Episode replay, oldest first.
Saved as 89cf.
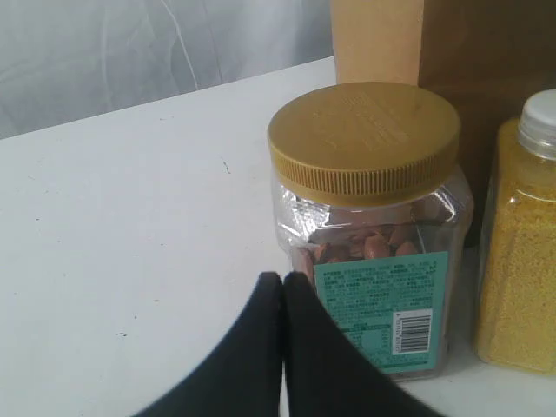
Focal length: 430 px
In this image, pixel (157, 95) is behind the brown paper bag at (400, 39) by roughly 51.4 cm.
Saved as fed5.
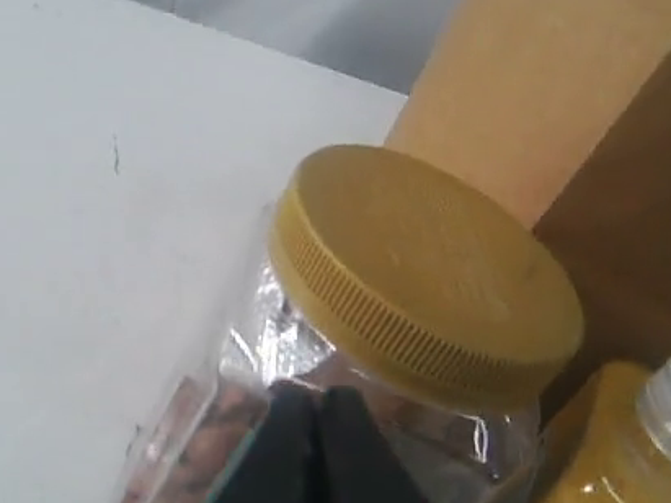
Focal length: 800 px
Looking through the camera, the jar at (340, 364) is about 19.6 cm away.
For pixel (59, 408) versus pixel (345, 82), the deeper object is pixel (345, 82).
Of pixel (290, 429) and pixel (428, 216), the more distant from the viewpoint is pixel (428, 216).
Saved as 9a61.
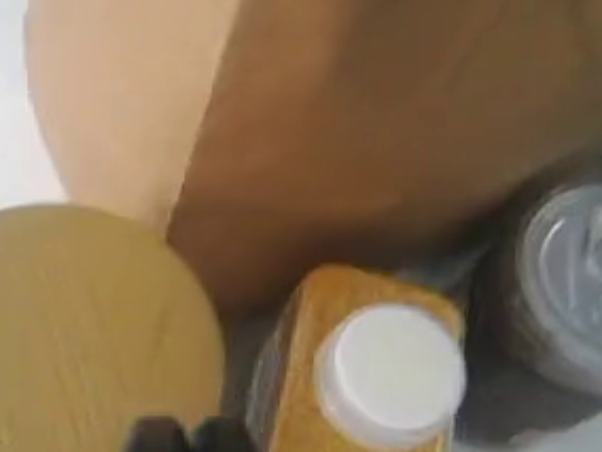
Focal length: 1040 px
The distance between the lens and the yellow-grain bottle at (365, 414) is 29.2 cm.
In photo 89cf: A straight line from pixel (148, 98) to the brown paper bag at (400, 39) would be 59.9 cm long.
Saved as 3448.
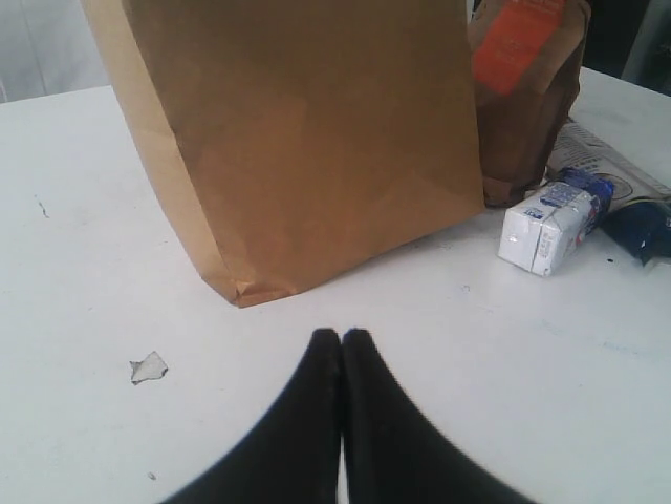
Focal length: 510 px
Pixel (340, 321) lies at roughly 34.6 cm from the camera.
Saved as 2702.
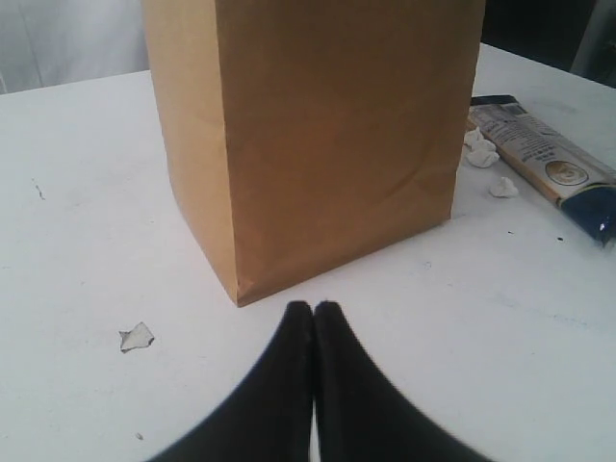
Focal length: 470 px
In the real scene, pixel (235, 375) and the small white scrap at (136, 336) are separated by 7.3 cm, point to point.
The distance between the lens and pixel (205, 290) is 34.6 cm.
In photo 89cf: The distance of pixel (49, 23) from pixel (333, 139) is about 65.2 cm.
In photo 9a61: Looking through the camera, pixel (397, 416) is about 29.2 cm away.
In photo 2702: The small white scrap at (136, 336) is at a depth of 30.9 cm.
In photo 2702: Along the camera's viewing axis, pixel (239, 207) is 28.4 cm out.
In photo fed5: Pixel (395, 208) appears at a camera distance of 22.2 cm.
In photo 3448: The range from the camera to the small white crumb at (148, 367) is 30.9 cm.
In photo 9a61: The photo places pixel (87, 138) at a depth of 39.0 cm.
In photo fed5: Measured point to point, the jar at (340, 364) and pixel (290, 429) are 9.7 cm apart.
